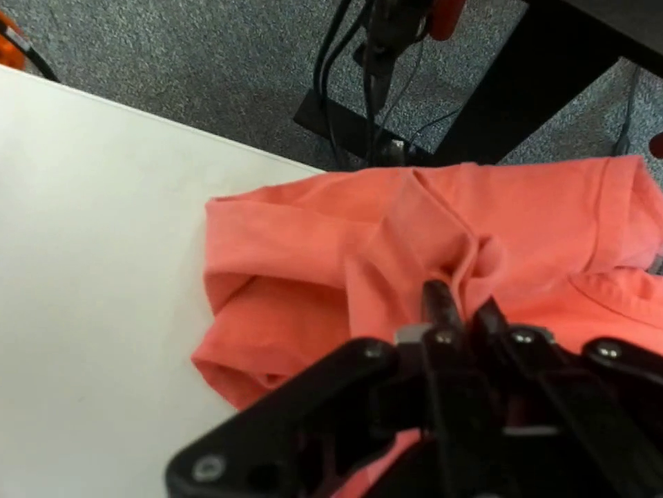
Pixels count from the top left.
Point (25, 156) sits 29.2 centimeters from the camera.
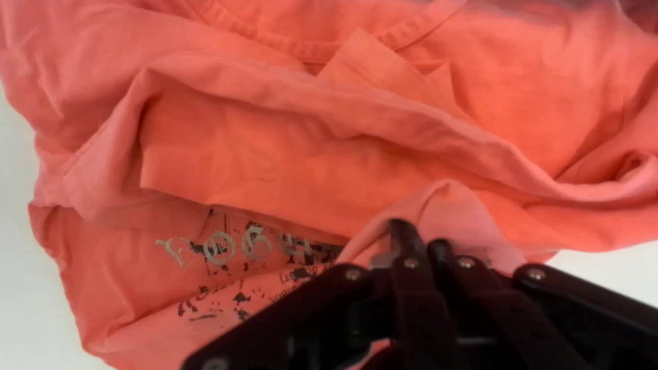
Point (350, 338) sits 12.3 centimeters from the camera.
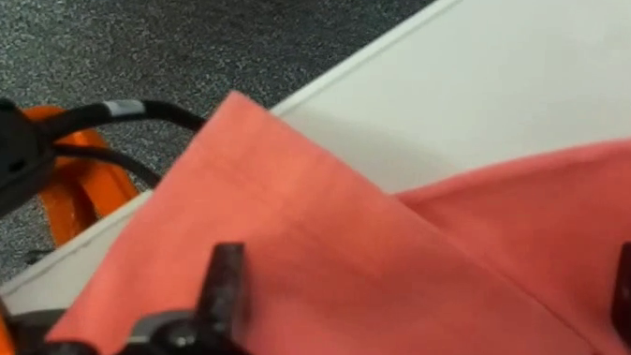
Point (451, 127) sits 17.3 centimeters from the camera.
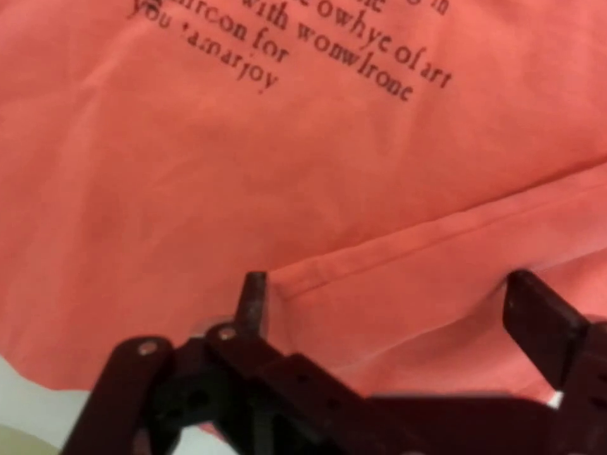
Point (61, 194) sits 16.7 centimeters from the camera.
